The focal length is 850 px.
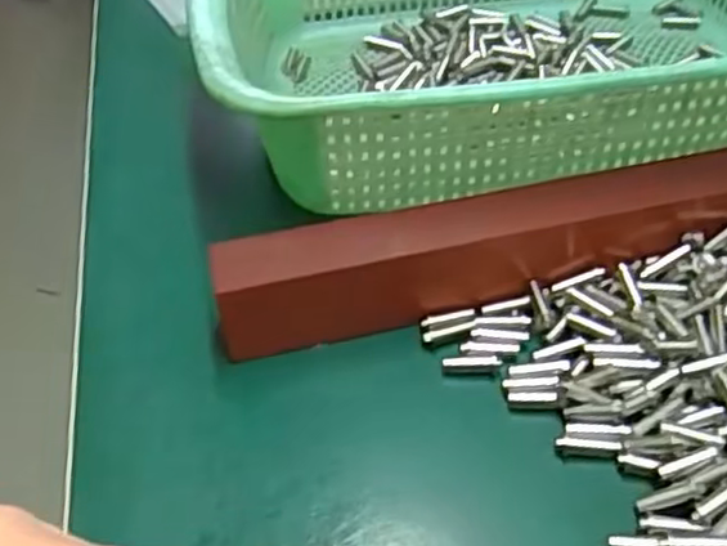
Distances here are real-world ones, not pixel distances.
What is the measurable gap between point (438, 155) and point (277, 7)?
0.623 ft

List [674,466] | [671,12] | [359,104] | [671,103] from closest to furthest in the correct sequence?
[674,466]
[359,104]
[671,103]
[671,12]

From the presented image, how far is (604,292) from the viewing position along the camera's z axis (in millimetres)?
324

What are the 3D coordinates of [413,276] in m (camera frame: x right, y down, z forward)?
(0.019, 0.001, 0.317)

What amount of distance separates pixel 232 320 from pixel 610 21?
29.9 centimetres

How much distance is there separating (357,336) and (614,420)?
99 mm

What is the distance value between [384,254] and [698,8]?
0.276m

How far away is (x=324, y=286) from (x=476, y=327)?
61 mm

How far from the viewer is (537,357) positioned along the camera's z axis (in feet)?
1.025

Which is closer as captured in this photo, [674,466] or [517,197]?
[674,466]

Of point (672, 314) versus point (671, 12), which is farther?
point (671, 12)

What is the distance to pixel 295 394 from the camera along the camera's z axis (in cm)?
31.9

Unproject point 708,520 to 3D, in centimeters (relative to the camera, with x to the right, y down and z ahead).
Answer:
(10.3, 7.4, 25.5)

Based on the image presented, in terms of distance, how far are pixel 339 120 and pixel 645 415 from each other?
5.92 inches

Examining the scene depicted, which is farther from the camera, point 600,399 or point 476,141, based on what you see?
point 476,141

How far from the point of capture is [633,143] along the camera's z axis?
0.338m

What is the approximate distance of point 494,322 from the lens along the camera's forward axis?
0.322m

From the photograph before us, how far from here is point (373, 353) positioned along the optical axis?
0.322 meters

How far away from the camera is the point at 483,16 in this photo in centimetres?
48.6

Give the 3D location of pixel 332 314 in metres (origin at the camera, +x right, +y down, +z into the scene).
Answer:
(-0.011, 0.015, 0.314)

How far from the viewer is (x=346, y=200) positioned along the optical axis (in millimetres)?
351

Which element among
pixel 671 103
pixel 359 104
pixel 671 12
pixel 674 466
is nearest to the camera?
pixel 674 466

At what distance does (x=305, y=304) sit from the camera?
306 mm
